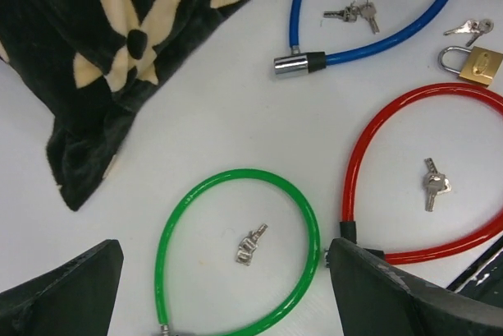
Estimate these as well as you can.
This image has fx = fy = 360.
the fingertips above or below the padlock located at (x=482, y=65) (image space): below
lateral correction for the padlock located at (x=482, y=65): right by 0.268 meters
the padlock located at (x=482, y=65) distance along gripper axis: 0.260 meters
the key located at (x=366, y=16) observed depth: 0.419 meters
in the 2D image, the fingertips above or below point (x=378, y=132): below
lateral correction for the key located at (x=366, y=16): right
